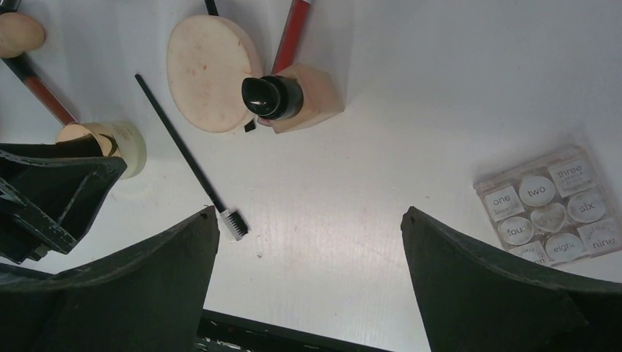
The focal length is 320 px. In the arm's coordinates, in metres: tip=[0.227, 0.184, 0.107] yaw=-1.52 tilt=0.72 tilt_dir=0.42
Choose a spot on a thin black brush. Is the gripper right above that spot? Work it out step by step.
Thin black brush: pixel (232, 218)
Going straight down, the gripper lands at: (350, 168)
Gap right in the picture ≈ -0.106 m
Gap up in the picture ≈ -0.052 m
Picture right, in the arm's axes = (cos(yaw), sin(yaw)) = (cos(-1.52), sin(-1.52)) = (0.051, -0.999)
Picture up, in the arm's axes = (-sin(yaw), cos(yaw)) = (0.999, 0.051)
Move = gap right × picture right + gap up × picture up = -0.106 × (0.051, -0.999) + (-0.052) × (0.999, 0.051) = (-0.057, 0.103) m
New position = tip + move = (0.227, 0.184) + (-0.057, 0.103) = (0.170, 0.287) m
Distance to move = √((-0.057)² + 0.103²) = 0.118 m
Lined up (within 0.02 m)? 0.118 ≥ 0.02, so no
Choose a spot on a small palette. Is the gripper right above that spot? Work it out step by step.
Small palette: pixel (547, 204)
Going straight down, the gripper lands at: (350, 168)
Gap right in the picture ≈ 0.130 m
Gap up in the picture ≈ -0.014 m
Picture right, in the arm's axes = (cos(yaw), sin(yaw)) = (cos(-1.52), sin(-1.52)) = (0.051, -0.999)
Picture up, in the arm's axes = (-sin(yaw), cos(yaw)) = (0.999, 0.051)
Move = gap right × picture right + gap up × picture up = 0.130 × (0.051, -0.999) + (-0.014) × (0.999, 0.051) = (-0.007, -0.131) m
New position = tip + move = (0.227, 0.184) + (-0.007, -0.131) = (0.220, 0.053) m
Distance to move = √((-0.007)² + (-0.131)²) = 0.131 m
Lined up (within 0.02 m)? 0.131 ≥ 0.02, so no
